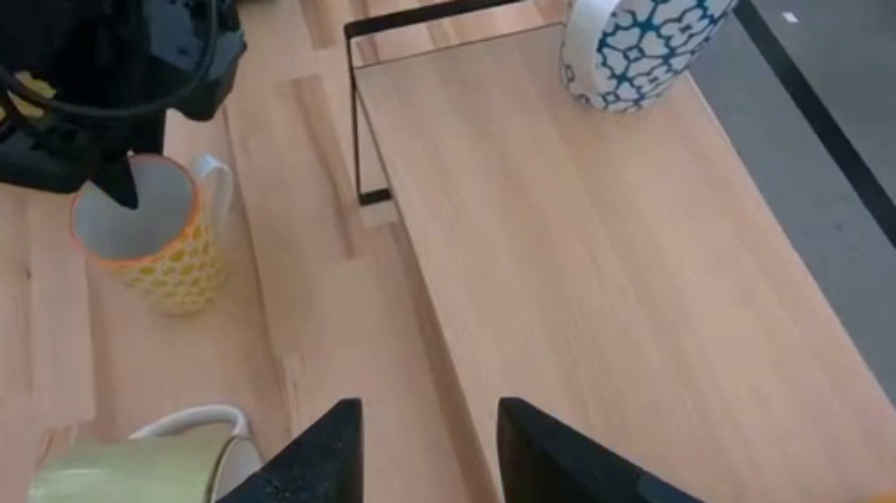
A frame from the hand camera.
What's the approach-axis offset to the blue-patterned mug at (640,35) from the fingertips?
A: 21.7 centimetres
B: 35.8 centimetres
Answer:
A
Does reaching the blue-patterned mug at (640,35) mean moving the hand left or right?
A: left
B: right
Answer:
B
